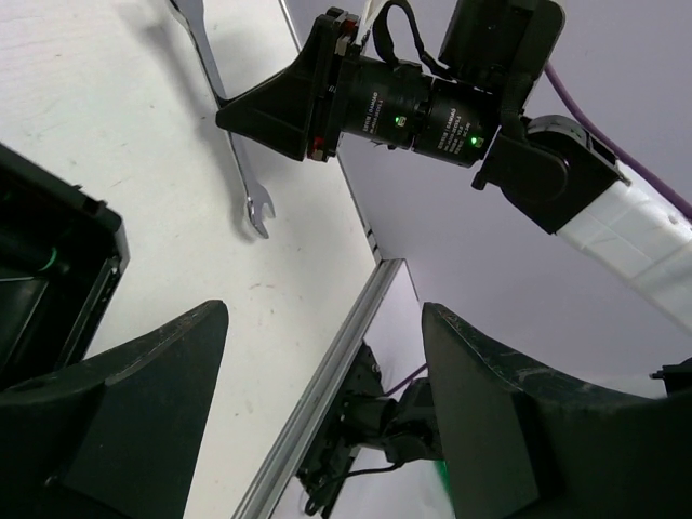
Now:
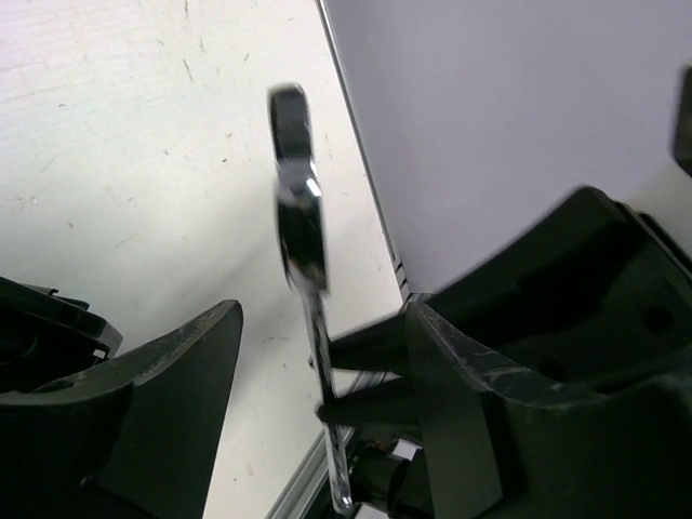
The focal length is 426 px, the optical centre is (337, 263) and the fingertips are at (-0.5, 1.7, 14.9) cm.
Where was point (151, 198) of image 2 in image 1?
[142, 147]
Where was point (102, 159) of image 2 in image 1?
[97, 106]
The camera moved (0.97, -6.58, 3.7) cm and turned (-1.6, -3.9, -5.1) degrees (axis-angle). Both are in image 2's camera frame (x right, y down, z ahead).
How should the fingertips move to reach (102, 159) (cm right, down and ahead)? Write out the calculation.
Same point in image 1: (97, 106)
Lens distortion: small
Corrected for the turn = (97, 106) rotated by (1.6, 3.9, 5.1) degrees = (146, 79)
Shift in y = 79 - 159 = -80 px
Pixels from centre = 79 - 263 = -184 px
Depth = (focal length · move down - pixels from centre · move ahead) / shift = (426 · (-6.58) - (-184) · 3.7) / (-80) = (-2803.08 - (-680.8)) / (-80) = -2122.28 / (-80) = 26.5 cm
Right of the camera ≈ -14.8 cm
Down from the camera ≈ -6.6 cm
From the fingertips = (right, down, depth) - fingertips = (-14.8, -6.6, 26.5) - (-0.5, 1.7, 14.9) = (-14.3, -8.3, 11.6) cm
Between the fingers? no
